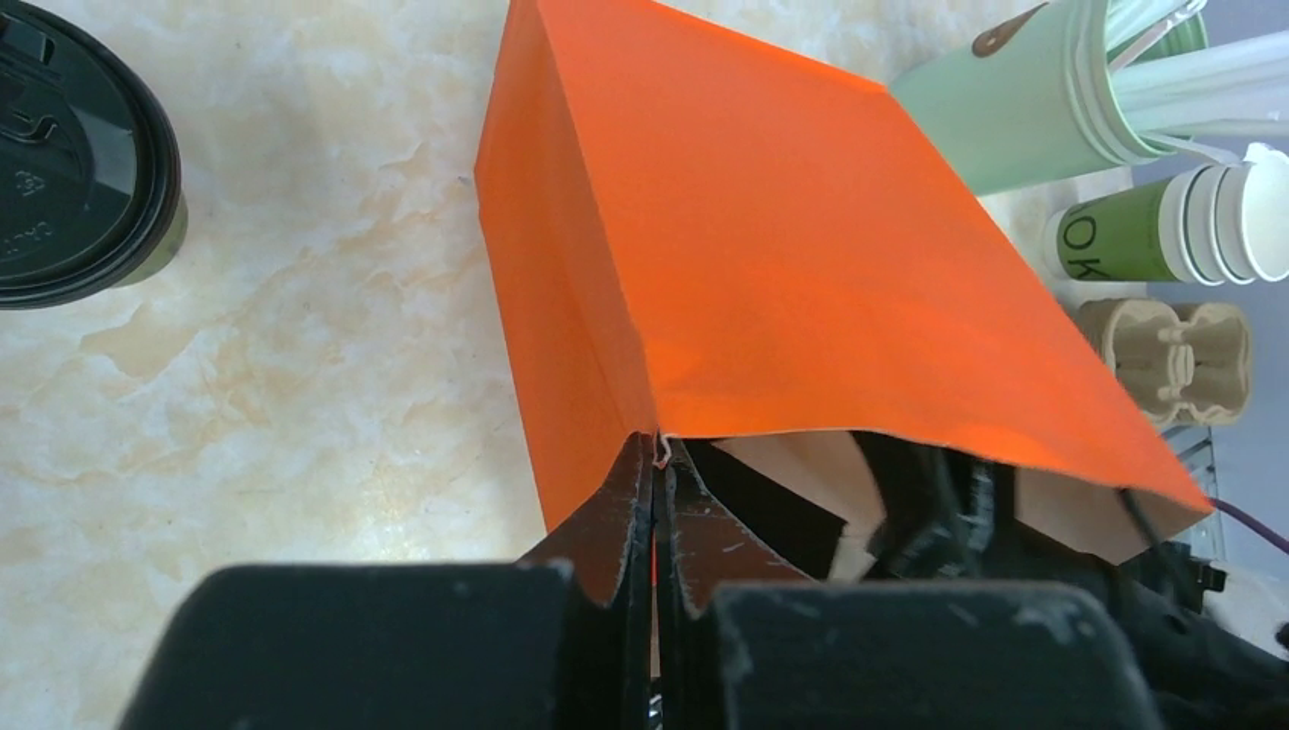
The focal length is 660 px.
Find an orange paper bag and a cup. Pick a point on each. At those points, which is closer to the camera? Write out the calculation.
Orange paper bag: at (763, 277), depth ~ 17.9 cm
Cup: at (1111, 239), depth ~ 51.0 cm
Depths: 17.9 < 51.0
Answer: orange paper bag
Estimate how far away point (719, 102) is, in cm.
23.4
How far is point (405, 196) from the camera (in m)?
0.339
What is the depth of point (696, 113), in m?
0.222
